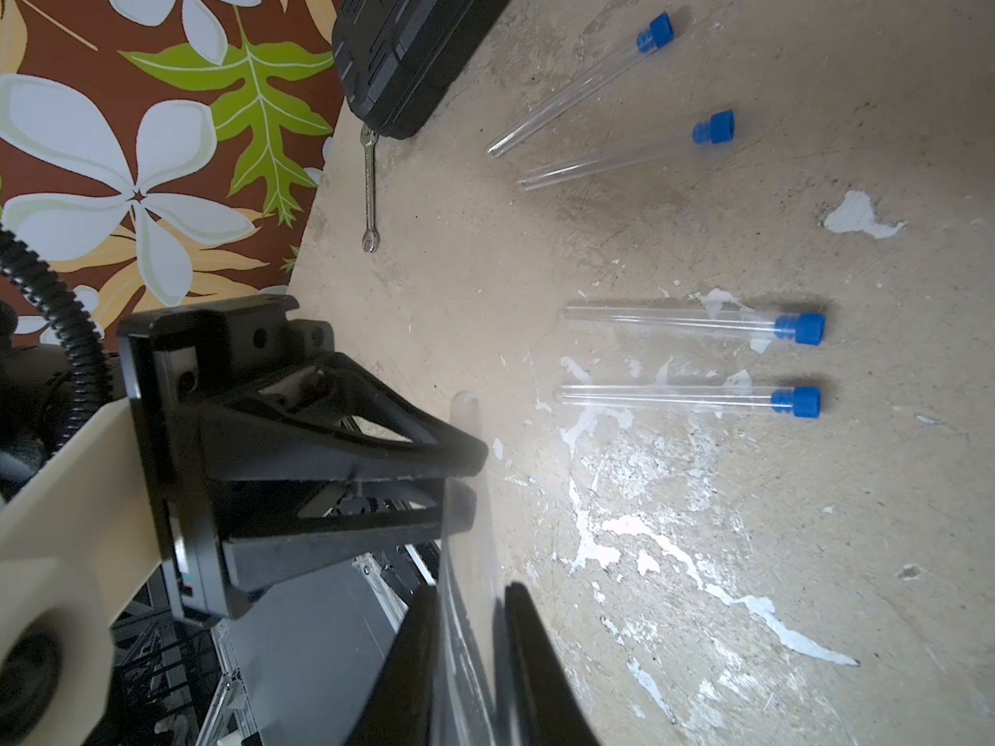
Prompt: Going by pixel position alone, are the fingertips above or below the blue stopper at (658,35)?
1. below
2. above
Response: 1

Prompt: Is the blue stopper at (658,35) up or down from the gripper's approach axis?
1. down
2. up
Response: 2

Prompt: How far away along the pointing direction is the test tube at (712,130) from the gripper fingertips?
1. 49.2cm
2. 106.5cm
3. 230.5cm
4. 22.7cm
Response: 4

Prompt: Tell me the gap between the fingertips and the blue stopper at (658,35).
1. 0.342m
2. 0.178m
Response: 1

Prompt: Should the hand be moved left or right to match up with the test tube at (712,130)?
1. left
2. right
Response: 2

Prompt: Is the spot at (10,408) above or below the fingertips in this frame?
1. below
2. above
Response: 2

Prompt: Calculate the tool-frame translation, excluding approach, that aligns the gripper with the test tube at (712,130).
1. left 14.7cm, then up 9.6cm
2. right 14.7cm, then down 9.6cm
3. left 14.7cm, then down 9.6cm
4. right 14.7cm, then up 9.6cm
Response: 4

